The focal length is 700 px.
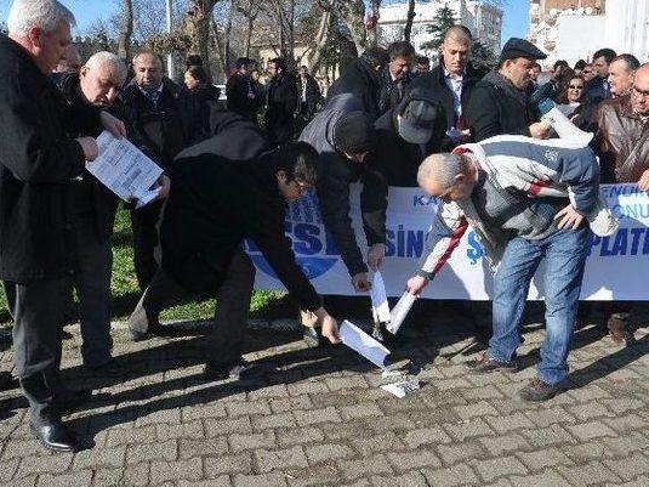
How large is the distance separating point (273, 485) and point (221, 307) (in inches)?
50.1

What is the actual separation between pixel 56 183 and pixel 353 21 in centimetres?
1484

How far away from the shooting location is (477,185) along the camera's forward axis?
146 inches

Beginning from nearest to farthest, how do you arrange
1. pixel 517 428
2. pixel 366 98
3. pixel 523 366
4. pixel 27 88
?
pixel 27 88 < pixel 517 428 < pixel 523 366 < pixel 366 98

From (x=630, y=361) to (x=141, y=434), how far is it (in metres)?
3.04

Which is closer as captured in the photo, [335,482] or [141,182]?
[335,482]

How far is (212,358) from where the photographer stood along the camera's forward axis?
420cm

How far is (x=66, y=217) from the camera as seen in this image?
3.38 metres

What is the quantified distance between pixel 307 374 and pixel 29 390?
159 centimetres

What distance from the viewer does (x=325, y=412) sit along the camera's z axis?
3814 millimetres

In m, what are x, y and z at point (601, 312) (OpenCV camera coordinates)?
(2.11, 0.53, 5.27)

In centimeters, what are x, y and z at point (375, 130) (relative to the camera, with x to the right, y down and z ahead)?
(32, -70, 431)

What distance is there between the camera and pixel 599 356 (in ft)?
14.9

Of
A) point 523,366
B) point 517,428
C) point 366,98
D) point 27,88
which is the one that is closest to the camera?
point 27,88

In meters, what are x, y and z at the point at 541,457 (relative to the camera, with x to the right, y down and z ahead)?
(1.03, 1.02, 3.31)

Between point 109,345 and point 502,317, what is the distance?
2.40 metres

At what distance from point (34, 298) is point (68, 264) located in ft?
0.71

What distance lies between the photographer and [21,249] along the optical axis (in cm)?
311

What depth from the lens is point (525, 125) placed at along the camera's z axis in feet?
15.5

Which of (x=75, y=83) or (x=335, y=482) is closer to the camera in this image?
(x=335, y=482)

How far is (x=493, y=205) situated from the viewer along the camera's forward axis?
374 centimetres

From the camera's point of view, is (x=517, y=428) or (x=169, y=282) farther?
(x=169, y=282)

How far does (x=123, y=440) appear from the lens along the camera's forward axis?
3.52 metres
